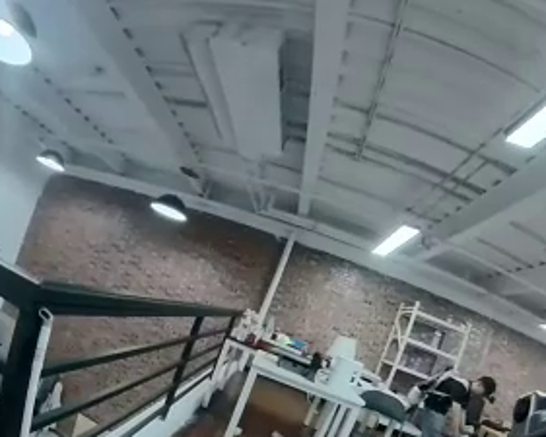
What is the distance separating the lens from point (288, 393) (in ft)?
12.670

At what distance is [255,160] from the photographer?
346.8cm

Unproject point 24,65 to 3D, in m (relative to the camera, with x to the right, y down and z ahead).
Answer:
(-3.071, -2.239, 3.008)

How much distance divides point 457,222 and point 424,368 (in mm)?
2439

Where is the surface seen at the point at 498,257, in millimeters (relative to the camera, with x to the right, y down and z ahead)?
(3367, 395, 3909)

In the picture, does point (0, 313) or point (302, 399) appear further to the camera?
point (0, 313)

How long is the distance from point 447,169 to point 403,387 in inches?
133.14

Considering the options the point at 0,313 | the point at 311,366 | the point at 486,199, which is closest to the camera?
the point at 311,366

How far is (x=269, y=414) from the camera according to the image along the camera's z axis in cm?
268.7

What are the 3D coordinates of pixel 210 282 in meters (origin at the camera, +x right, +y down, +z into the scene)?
(-1.069, 1.084, 4.890)

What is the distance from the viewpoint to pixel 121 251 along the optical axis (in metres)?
5.060

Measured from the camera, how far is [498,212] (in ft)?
8.433

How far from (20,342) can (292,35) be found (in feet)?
7.977

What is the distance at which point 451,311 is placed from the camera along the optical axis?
4.616 metres

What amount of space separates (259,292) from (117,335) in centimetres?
271.8

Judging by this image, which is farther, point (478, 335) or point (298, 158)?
point (478, 335)

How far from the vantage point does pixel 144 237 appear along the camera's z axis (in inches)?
203.29

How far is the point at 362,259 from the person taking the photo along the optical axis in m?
4.855

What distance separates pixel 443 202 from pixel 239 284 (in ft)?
10.760

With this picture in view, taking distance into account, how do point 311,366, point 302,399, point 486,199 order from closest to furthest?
point 311,366, point 486,199, point 302,399

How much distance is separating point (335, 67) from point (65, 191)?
5953 mm

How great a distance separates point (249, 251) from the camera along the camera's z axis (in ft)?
16.673

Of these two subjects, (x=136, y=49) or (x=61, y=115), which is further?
(x=61, y=115)
